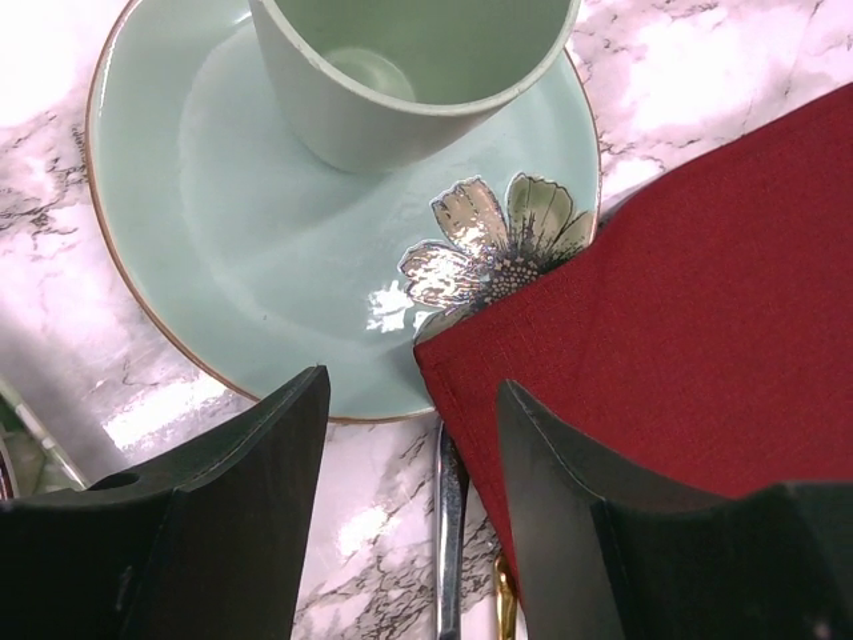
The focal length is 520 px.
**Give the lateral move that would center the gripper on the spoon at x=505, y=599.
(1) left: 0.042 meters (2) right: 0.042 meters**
2

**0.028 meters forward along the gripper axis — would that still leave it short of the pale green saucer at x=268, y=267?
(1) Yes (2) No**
1

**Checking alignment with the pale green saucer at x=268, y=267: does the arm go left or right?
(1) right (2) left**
2

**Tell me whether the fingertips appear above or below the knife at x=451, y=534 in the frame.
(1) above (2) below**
1

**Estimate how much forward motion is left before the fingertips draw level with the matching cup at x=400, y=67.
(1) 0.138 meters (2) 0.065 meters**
1

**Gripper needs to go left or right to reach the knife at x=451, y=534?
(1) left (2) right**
2

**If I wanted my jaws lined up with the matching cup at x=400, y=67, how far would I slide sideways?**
Left: 0.006 meters

